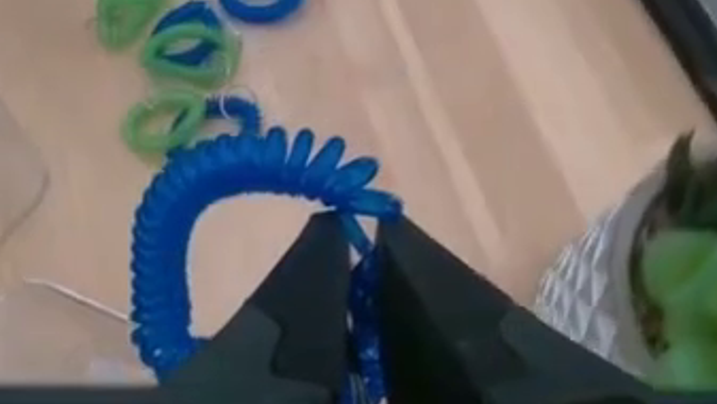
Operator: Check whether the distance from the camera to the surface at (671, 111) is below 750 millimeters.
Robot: yep
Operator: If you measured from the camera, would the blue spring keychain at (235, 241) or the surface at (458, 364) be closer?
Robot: Should be the surface at (458, 364).
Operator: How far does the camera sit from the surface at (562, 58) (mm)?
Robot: Somewhere near 460 millimeters.
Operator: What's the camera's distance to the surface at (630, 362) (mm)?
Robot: It's about 267 millimeters away.
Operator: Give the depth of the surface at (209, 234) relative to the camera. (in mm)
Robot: The camera is 408 millimeters from the surface at (209, 234).
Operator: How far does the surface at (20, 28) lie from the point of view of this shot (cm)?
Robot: I'd say 45.5 centimeters.
